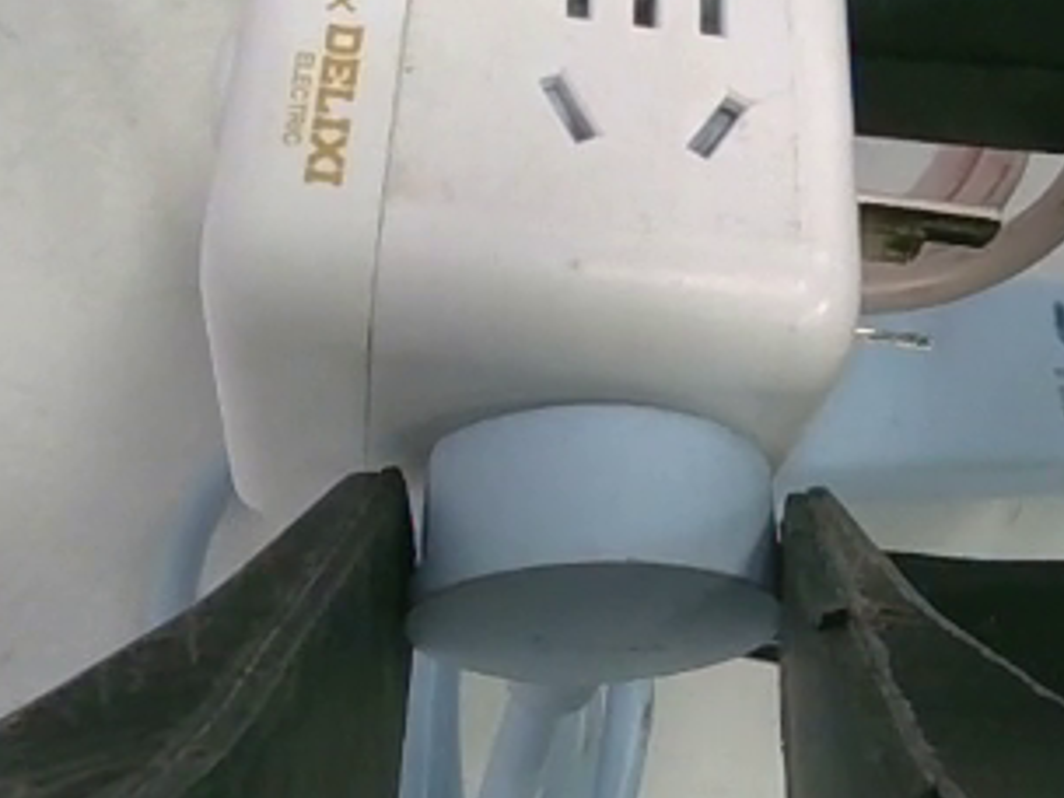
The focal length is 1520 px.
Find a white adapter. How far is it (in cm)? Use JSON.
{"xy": [537, 225], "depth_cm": 13.2}
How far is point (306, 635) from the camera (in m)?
0.103
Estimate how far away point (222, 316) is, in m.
0.131
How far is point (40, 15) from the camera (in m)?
0.255
